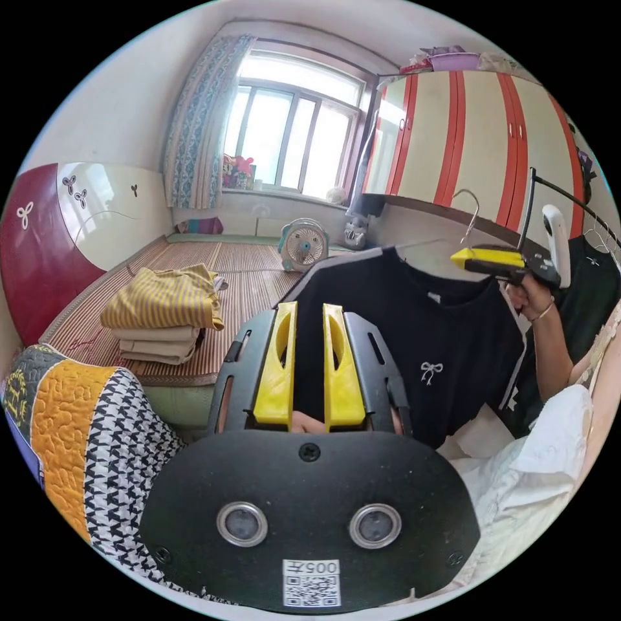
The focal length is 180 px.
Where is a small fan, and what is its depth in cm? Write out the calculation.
Location: (305, 242)
Opposite edges: (279, 243), (328, 246)
Size in pixels = √((328 − 279)² + (246 − 243)²) = 49 px
Real size ≈ 35.7 cm
Depth = focal length × real size / size in pixels = 180 × 35.7 / 49 = 131.1 cm
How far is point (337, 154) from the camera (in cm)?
232.3
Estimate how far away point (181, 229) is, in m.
1.776
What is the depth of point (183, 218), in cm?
172.1
